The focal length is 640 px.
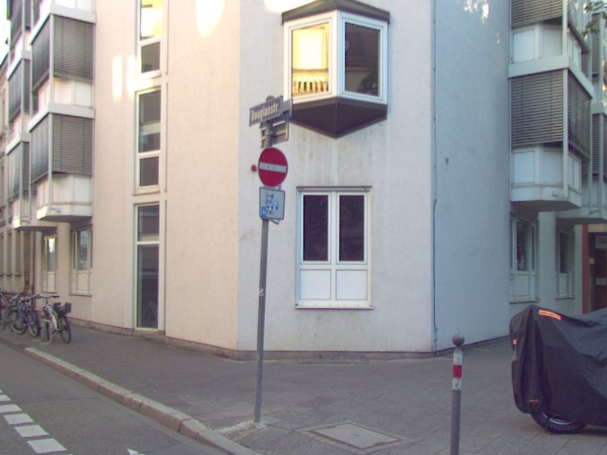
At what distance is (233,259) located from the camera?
11.4 metres

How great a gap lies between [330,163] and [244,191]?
161 centimetres

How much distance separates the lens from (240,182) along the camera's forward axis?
1138cm

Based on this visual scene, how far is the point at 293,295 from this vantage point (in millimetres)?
11306

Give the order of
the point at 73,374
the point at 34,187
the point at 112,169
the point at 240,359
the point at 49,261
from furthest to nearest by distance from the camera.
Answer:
the point at 49,261 → the point at 34,187 → the point at 112,169 → the point at 240,359 → the point at 73,374

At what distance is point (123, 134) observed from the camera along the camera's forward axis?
55.2ft

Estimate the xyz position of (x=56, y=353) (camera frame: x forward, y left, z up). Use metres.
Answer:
(12.92, 5.13, -2.54)

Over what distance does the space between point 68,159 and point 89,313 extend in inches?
178

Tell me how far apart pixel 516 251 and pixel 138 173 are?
9707mm

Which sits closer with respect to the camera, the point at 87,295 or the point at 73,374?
the point at 73,374

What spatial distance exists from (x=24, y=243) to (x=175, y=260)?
16933 millimetres

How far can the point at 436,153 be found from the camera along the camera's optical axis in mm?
11650

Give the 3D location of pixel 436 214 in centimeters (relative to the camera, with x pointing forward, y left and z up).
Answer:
(1154, -236, 21)

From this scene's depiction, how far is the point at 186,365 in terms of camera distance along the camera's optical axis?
10.8 meters

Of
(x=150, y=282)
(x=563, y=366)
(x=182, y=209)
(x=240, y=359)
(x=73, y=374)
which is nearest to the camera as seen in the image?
(x=563, y=366)

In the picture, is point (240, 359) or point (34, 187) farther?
point (34, 187)

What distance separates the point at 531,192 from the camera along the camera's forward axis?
15.2m

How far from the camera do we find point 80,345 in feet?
48.9

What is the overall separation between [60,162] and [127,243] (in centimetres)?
408

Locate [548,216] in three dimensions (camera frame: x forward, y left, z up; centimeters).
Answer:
(1846, -693, 29)

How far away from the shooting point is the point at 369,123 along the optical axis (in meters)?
11.5

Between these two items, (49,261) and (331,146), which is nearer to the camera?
(331,146)

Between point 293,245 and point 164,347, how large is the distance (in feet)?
14.4
